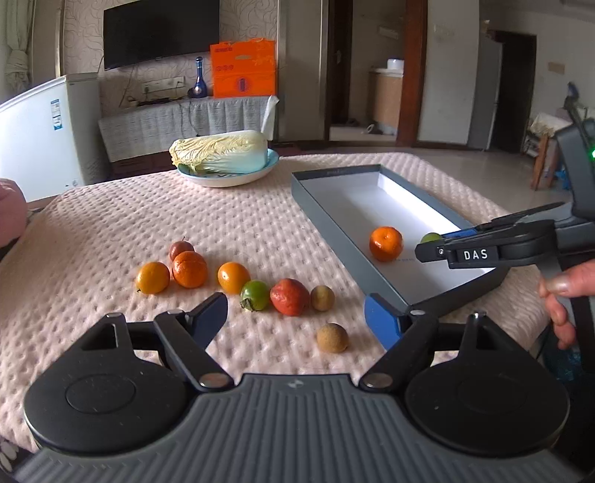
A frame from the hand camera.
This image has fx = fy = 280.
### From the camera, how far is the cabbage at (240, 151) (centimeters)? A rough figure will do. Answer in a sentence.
Looking through the camera, the cabbage at (240, 151) is about 49 cm away.

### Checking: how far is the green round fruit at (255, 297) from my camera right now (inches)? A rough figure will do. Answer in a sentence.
The estimated depth of the green round fruit at (255, 297) from the camera is 10 in.

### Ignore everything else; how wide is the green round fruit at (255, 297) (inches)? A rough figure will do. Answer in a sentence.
The width of the green round fruit at (255, 297) is 1 in.

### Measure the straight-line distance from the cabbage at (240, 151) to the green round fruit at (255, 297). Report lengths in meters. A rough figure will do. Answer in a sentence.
From the cabbage at (240, 151) to the green round fruit at (255, 297) it is 0.33 m.

